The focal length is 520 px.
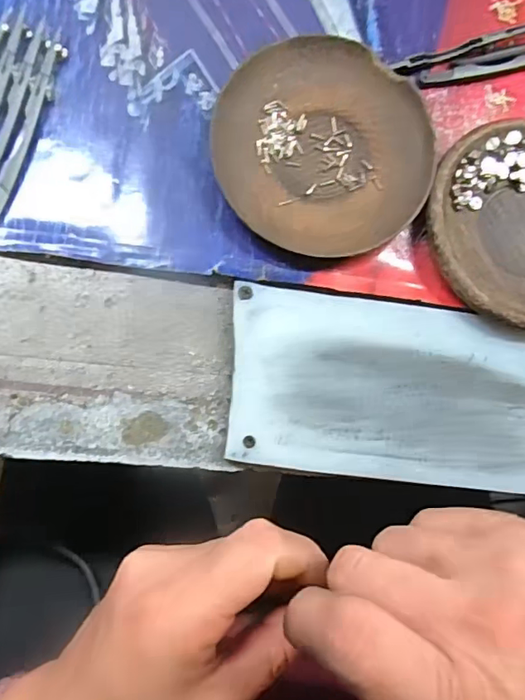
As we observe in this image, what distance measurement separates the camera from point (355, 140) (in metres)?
0.295

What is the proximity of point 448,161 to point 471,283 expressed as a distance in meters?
0.066

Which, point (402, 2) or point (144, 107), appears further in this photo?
point (402, 2)

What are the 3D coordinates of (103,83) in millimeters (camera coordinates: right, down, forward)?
(-83, -137, 289)

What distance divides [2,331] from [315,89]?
0.207 metres

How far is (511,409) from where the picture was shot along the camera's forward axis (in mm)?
282

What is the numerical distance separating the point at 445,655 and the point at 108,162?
267 millimetres

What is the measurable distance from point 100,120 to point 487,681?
0.970ft

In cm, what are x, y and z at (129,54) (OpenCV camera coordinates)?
(-7.0, -15.4, 29.3)

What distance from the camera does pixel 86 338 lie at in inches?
10.57

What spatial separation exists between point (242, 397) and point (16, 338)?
11.8 centimetres

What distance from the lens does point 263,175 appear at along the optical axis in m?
0.285

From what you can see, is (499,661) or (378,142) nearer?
(499,661)

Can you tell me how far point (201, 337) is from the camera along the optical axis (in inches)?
10.83

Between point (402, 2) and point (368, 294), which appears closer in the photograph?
point (368, 294)

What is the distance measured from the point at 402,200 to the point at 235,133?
94mm

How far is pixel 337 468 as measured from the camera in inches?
10.42

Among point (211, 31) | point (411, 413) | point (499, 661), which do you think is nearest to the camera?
point (499, 661)

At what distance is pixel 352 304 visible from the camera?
27.9 cm

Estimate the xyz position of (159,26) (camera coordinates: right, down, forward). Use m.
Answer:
(-0.055, -0.170, 0.298)

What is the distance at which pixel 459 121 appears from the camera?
1.017ft

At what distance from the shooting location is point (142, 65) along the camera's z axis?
11.52 inches

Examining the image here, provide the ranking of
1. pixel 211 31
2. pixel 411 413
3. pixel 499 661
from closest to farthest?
pixel 499 661 < pixel 411 413 < pixel 211 31
